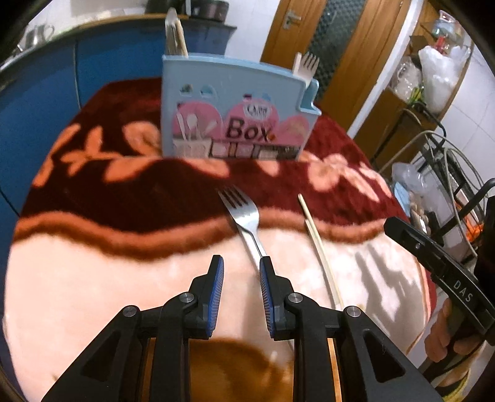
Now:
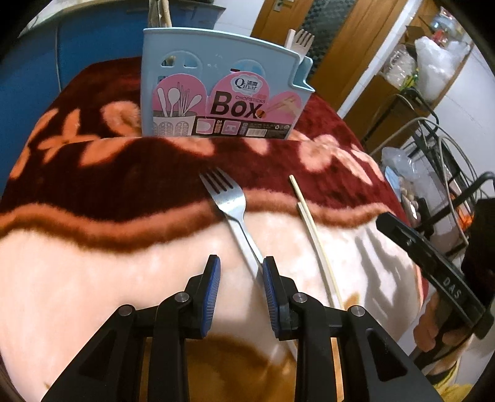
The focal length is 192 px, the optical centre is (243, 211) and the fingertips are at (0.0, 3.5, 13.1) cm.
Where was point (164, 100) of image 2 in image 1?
[183, 125]
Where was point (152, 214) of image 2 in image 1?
[172, 227]
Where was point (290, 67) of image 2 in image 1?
[297, 92]
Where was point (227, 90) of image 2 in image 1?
[240, 116]
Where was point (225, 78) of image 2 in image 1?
[237, 104]
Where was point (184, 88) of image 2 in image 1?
[201, 114]
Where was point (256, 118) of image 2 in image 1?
[267, 142]
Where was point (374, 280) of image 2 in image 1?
[375, 296]
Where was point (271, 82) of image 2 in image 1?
[279, 107]
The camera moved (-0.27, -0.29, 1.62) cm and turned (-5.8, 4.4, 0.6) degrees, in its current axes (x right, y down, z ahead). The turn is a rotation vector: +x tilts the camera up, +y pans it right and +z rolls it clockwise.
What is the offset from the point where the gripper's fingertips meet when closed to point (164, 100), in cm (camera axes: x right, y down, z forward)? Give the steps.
Match in image 1: (183, 125)
Lens distortion: too large to triangulate
Depth by eye ≈ 14.1 cm
Right of the camera ≈ -7.2 cm
Down from the camera ≈ -10.1 cm
Offset = (right, down, depth) - fingertips = (-7.2, -10.1, 14.1) - (0.0, 3.5, 13.1) = (-7.2, -13.6, 1.0) cm
Between the fingers? no
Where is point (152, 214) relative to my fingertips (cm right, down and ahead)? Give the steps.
Match in image 1: (172, 227)
Lens distortion: small
With the camera's turn undone = (172, 227) rotated by (5.8, -4.4, -0.6) degrees = (155, 209)
Parallax in y = 209 - 214 = -5 px, too small to triangulate
Depth by eye ≈ 12.9 cm
Right of the camera ≈ -6.7 cm
Down from the camera ≈ 0.2 cm
Offset = (right, down, depth) - fingertips = (-6.7, 0.2, 12.9) - (0.0, 3.5, 13.1) = (-6.7, -3.3, -0.2) cm
Between the fingers? no
